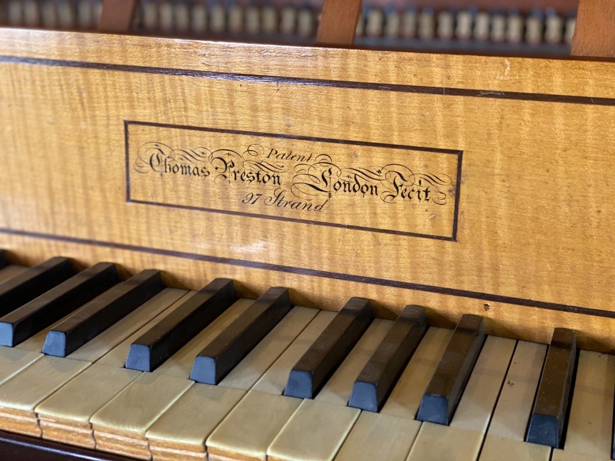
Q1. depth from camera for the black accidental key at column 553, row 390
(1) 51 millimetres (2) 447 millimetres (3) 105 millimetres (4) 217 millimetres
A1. 2

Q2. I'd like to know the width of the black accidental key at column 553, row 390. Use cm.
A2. 1.2 centimetres

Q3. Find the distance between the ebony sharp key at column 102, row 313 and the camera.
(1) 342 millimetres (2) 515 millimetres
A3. 2

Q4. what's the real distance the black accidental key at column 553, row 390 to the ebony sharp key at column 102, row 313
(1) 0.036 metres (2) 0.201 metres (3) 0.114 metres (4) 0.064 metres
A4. 2

